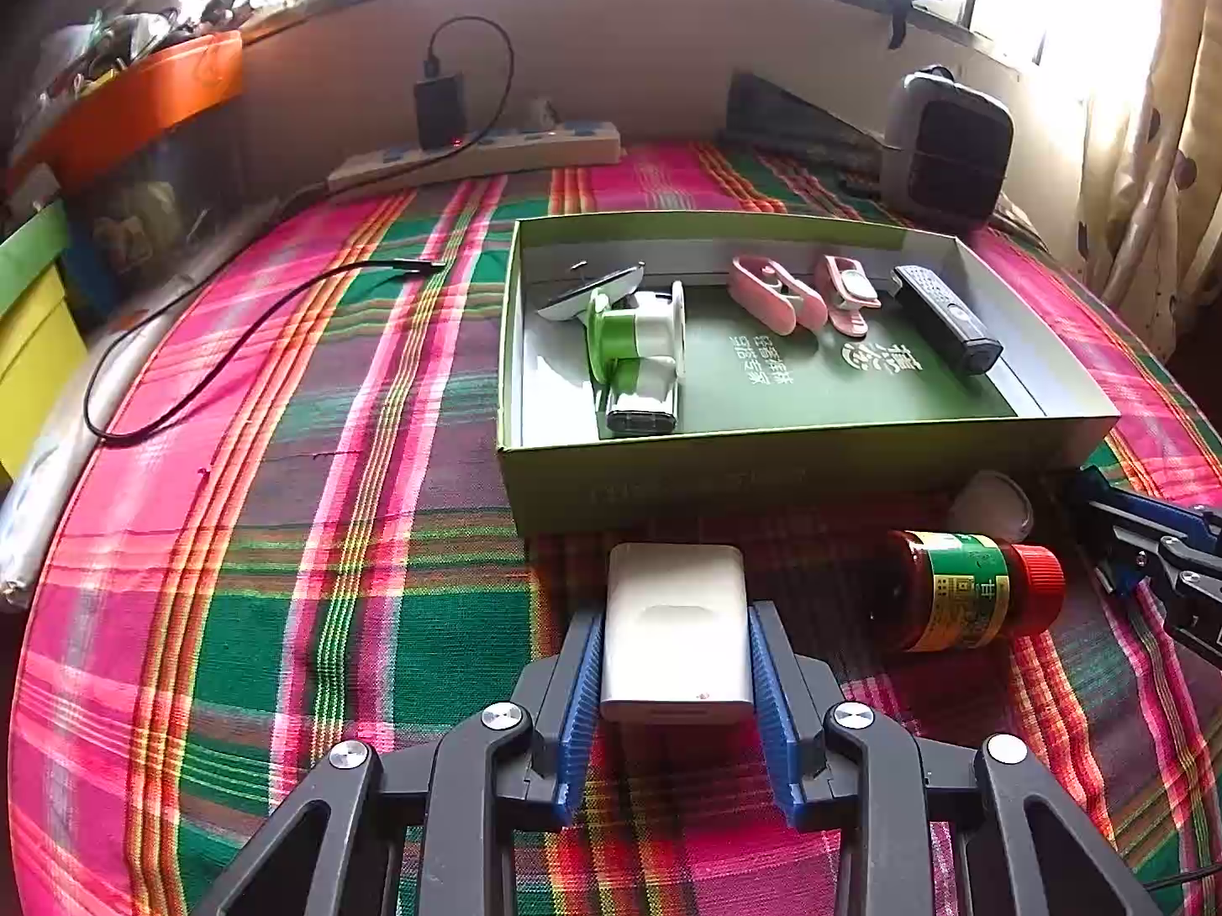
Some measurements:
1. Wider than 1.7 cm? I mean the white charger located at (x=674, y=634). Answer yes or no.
Yes
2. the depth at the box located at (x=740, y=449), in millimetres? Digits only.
128
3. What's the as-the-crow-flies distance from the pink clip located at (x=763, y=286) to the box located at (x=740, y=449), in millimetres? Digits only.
111
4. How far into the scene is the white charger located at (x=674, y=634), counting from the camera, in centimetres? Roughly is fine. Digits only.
11
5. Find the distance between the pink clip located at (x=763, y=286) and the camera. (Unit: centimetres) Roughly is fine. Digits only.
21
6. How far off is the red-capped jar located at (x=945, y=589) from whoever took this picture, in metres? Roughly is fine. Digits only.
0.11
